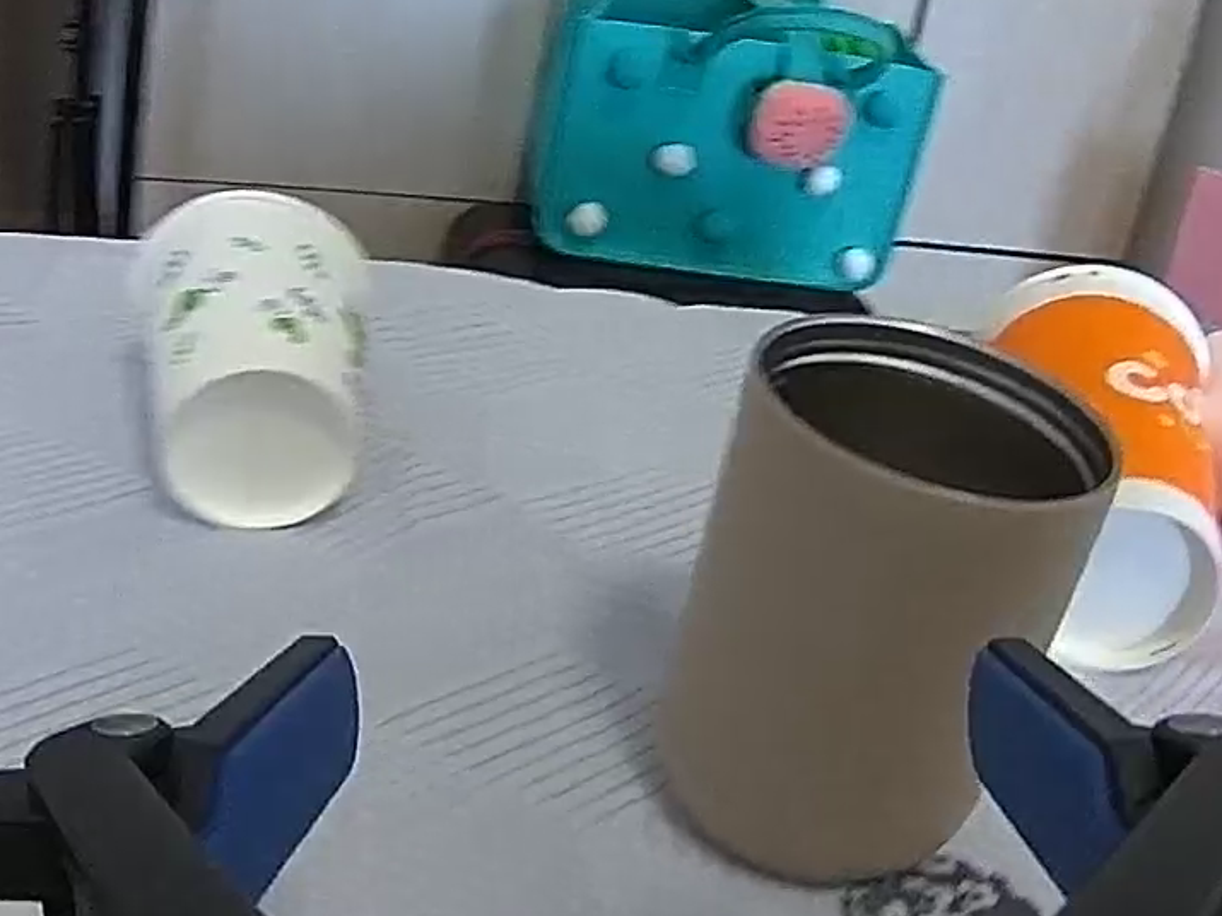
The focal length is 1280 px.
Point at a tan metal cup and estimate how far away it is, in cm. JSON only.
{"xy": [913, 498], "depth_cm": 21.4}
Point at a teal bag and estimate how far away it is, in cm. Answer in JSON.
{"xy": [734, 135], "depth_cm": 95.8}
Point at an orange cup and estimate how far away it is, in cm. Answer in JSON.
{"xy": [1113, 335], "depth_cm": 40.5}
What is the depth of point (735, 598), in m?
0.242
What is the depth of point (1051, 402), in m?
0.256
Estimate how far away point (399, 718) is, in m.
0.279
